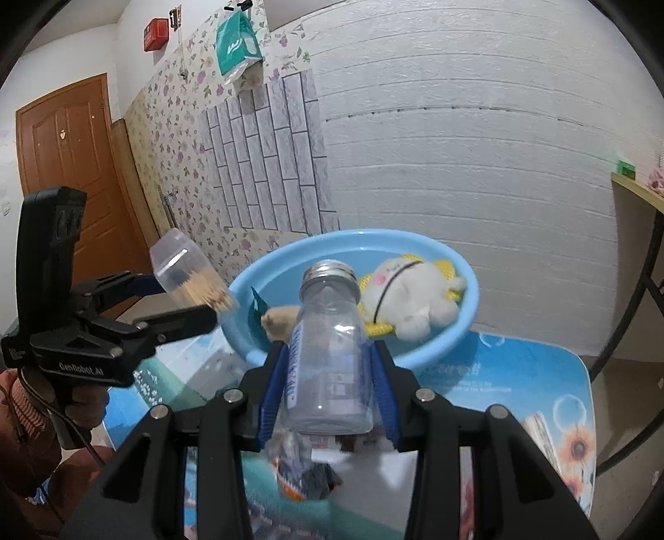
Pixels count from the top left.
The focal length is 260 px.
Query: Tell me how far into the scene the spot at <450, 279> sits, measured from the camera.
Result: 0.213m.
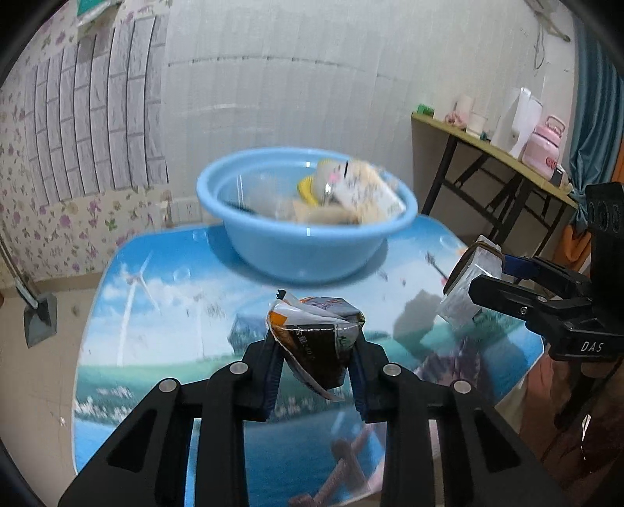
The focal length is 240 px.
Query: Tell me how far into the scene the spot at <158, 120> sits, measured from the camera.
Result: 0.525m.
